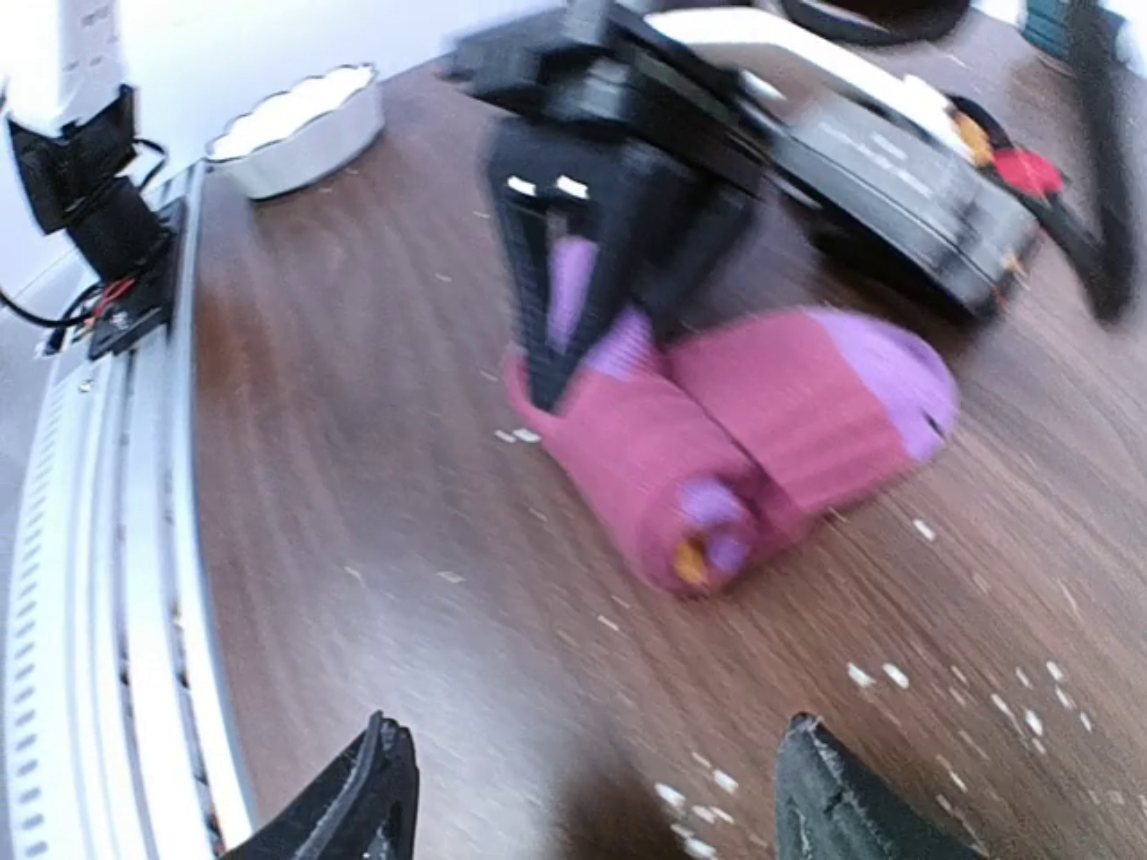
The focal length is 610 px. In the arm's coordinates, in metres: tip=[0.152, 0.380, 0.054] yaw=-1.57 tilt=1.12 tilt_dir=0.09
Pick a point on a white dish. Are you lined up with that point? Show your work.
White dish: at (296, 131)
Going straight down, the gripper lands at: (629, 779)
Offset right in the image ≈ -0.183 m
Offset up in the image ≈ 0.338 m
Image right, in the arm's axes = (cos(yaw), sin(yaw)) = (cos(-1.57), sin(-1.57)) = (0.001, -1.000)
Image up, in the arm's axes = (-sin(yaw), cos(yaw)) = (1.000, 0.001)
Move = offset right · image right + offset up · image up = -0.183 · (0.001, -1.000) + 0.338 · (1.000, 0.001) = (0.338, 0.183) m
Target = tip + move = (0.152, 0.380) + (0.338, 0.183) = (0.490, 0.563) m
Distance to move = √(0.338² + 0.183²) = 0.384 m
Lined up (within 0.02 m)? 0.384 ≥ 0.02, so no
